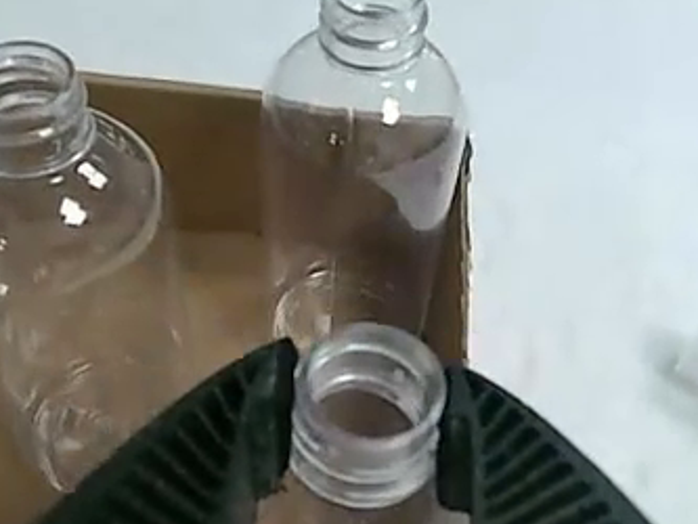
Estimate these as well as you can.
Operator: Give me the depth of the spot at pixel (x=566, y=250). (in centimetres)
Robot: 33.1 cm or so.
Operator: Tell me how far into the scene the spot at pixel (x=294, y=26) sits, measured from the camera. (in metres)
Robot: That's 0.400 m.
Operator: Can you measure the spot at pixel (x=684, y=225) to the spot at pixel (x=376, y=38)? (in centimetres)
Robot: Best guess: 18.8 cm.
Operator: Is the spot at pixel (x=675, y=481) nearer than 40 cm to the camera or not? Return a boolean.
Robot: true
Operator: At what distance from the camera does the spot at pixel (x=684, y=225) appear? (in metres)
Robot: Around 0.345 m.
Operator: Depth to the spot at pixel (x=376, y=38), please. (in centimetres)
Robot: Its depth is about 20.3 cm.
